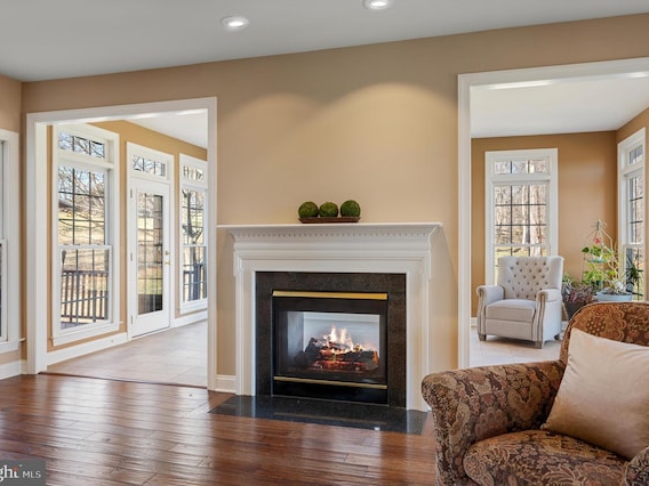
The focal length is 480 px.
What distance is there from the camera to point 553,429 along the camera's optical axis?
1.79 metres

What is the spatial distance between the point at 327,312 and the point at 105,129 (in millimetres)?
3559

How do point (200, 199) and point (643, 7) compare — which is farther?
point (200, 199)

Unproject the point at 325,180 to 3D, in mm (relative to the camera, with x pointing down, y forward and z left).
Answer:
(-467, 3618, -5)

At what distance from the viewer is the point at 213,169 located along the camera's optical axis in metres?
3.86

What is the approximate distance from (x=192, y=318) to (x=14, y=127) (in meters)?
3.70

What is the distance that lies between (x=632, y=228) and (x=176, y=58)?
18.9 feet

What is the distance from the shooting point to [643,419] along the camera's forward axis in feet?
5.13

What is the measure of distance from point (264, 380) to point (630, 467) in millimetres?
2789

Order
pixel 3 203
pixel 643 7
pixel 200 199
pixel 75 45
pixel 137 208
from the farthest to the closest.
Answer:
1. pixel 200 199
2. pixel 137 208
3. pixel 3 203
4. pixel 75 45
5. pixel 643 7

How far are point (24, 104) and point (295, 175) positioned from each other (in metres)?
2.71

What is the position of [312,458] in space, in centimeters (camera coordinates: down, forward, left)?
(117, 263, 6)

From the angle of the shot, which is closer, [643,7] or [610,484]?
[610,484]

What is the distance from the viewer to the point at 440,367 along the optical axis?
337 cm

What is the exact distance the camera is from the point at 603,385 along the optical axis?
1.71 metres

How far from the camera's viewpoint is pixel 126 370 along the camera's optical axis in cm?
449

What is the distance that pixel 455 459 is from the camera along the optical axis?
1.73m

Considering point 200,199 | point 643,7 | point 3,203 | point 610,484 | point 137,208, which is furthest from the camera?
point 200,199

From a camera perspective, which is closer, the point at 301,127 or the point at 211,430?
the point at 211,430

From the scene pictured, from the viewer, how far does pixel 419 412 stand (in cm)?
333

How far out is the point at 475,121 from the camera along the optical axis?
591cm

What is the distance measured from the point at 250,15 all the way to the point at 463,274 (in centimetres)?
222

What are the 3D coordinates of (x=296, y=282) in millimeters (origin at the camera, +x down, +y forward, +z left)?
(298, 3641, 210)
